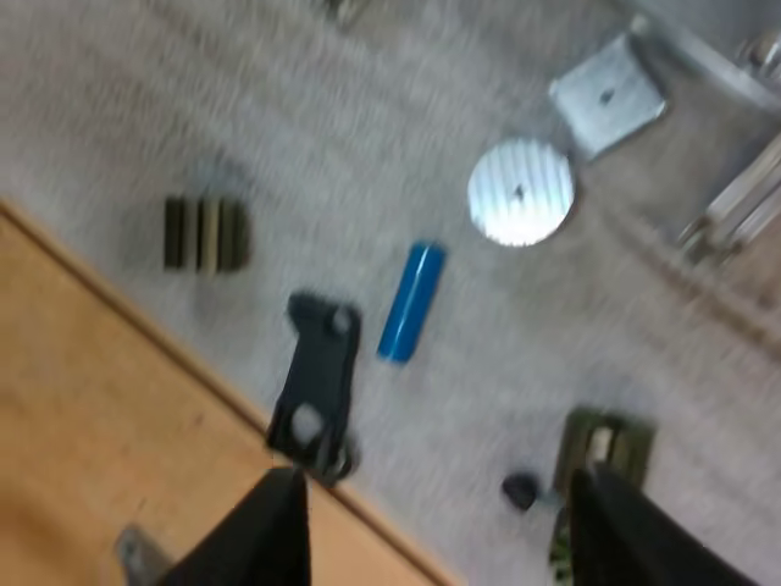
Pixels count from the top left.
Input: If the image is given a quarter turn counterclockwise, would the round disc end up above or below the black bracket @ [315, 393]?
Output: above
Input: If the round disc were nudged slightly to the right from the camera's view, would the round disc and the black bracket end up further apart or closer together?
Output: further apart
